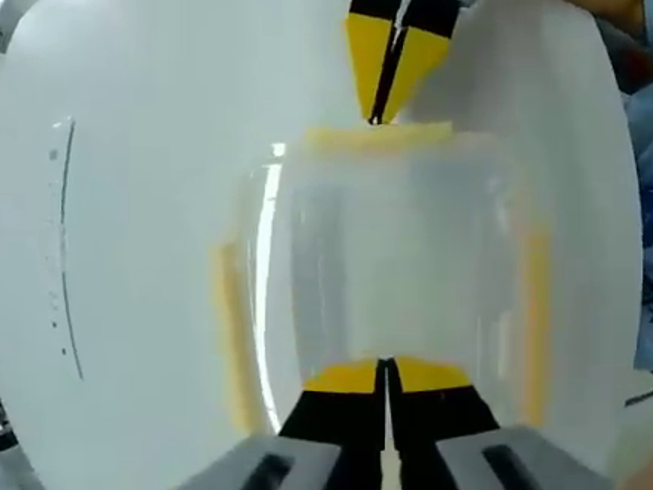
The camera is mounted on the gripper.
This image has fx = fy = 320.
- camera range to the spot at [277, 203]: 0.22 m
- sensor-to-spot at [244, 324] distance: 0.22 m
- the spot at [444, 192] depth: 0.19 m
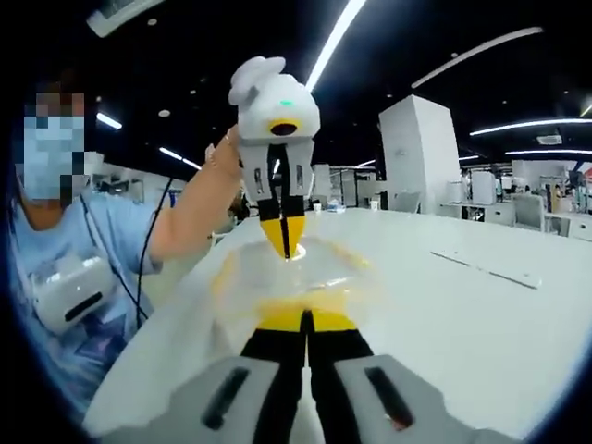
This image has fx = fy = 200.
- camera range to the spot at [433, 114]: 2.45 m
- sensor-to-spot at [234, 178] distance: 0.28 m
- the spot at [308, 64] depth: 2.12 m
